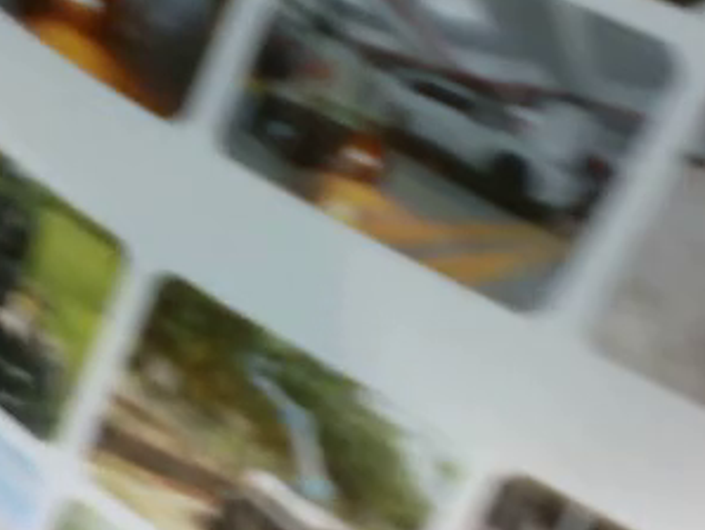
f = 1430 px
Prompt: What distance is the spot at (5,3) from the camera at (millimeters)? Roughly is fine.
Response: 163

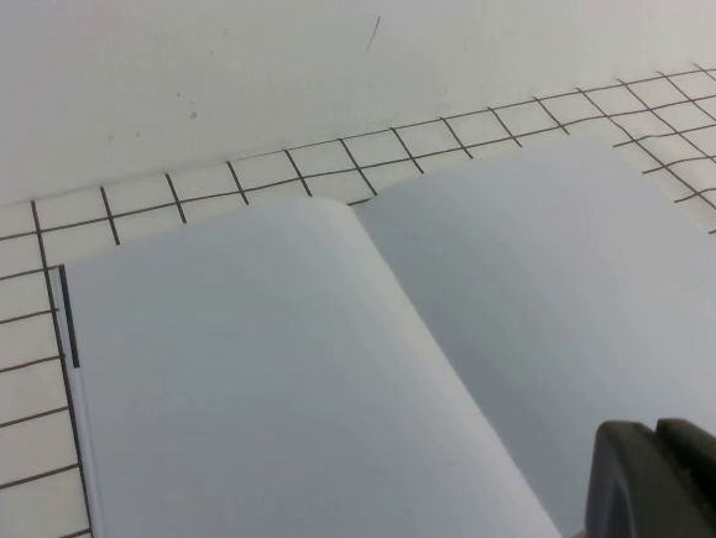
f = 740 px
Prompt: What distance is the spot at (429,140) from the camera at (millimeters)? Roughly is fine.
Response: 643

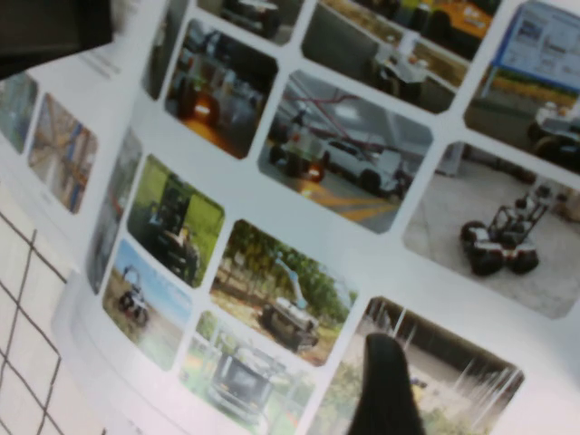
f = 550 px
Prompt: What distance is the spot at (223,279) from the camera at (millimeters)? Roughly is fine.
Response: 156

